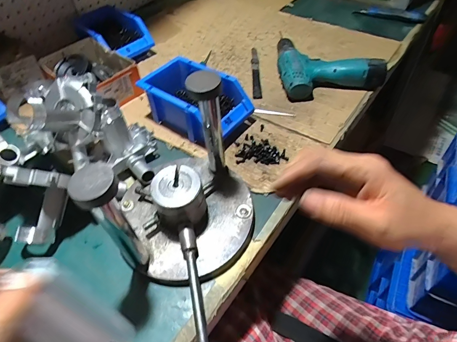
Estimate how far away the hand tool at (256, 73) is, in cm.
65.3
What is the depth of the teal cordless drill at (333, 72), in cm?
64.9
